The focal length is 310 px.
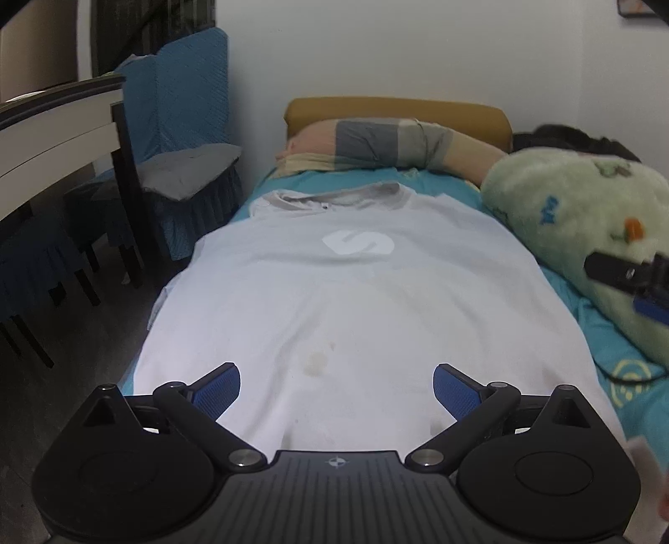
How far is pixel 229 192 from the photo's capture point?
1.041 metres

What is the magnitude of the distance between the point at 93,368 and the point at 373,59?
1.421 m

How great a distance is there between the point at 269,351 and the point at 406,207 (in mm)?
355

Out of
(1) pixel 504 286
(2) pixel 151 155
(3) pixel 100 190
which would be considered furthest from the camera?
(2) pixel 151 155

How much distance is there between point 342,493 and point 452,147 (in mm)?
846

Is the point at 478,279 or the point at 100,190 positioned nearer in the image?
the point at 478,279

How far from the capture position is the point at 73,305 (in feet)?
3.011

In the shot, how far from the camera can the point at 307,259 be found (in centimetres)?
38.2

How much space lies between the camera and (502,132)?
0.928 metres

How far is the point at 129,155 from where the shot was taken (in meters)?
0.596

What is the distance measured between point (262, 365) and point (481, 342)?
8.22 inches

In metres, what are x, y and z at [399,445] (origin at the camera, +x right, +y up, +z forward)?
(0.044, -0.111, 0.200)

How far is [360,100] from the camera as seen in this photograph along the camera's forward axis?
37.75 inches

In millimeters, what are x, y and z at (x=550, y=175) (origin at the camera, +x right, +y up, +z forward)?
(359, 192, 409)

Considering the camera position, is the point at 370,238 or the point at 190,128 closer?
the point at 370,238

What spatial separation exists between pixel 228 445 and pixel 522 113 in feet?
4.530

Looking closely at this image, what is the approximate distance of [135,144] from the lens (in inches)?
41.60

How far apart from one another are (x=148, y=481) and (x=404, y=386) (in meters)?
0.221

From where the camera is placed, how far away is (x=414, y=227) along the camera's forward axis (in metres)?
0.463

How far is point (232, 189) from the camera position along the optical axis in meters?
1.053

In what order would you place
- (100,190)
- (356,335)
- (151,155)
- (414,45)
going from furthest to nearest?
(151,155) → (414,45) → (100,190) → (356,335)

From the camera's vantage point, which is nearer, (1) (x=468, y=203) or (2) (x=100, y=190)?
(1) (x=468, y=203)

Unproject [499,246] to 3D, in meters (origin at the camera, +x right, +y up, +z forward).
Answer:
(0.231, 0.063, 0.401)
